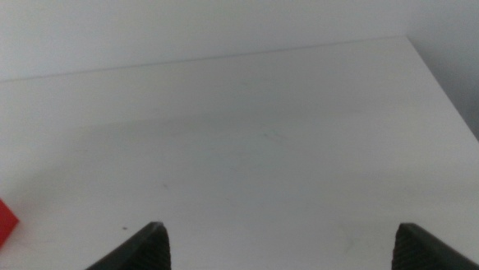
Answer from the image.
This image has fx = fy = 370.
- How far is the red cube laterally from where the fingertips are?
(a) left: 26 centimeters
(b) right: 26 centimeters
- (a)
- how far forward must the claw go to be level with the red cube
(a) 22 centimeters
(b) 37 centimeters
- (a)
